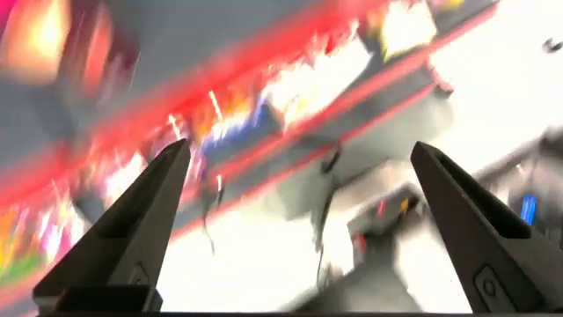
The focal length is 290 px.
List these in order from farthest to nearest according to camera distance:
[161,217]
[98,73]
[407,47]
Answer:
[407,47]
[98,73]
[161,217]

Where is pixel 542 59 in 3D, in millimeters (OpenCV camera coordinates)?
(1135, -450, 1253)

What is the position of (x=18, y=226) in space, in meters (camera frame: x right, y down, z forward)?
(-0.654, 0.158, 0.715)

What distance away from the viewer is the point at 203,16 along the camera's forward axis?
11.38 inches

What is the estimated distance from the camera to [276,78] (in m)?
0.68

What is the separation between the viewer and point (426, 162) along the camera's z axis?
0.366ft

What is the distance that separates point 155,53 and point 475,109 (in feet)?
4.47

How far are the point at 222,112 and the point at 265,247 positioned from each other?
0.70 metres

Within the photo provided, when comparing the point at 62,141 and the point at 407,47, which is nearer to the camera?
the point at 62,141

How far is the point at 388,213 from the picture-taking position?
3.327 feet

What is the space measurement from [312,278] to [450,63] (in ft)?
3.56

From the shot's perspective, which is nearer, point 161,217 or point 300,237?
point 161,217

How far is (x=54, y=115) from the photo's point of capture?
280mm

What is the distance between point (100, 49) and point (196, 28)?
9.2 cm

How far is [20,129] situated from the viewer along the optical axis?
0.28 m

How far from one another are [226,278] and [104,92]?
1.05 m

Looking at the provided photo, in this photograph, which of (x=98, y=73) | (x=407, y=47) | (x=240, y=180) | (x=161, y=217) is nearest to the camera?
(x=161, y=217)

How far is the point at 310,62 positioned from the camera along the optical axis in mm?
684

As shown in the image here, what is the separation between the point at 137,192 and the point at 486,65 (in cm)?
155.3

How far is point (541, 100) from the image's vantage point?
1.24 m

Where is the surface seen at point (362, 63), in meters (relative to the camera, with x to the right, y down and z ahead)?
(0.199, -0.241, 0.704)

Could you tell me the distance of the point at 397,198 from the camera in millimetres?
998

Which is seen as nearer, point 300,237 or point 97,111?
point 97,111
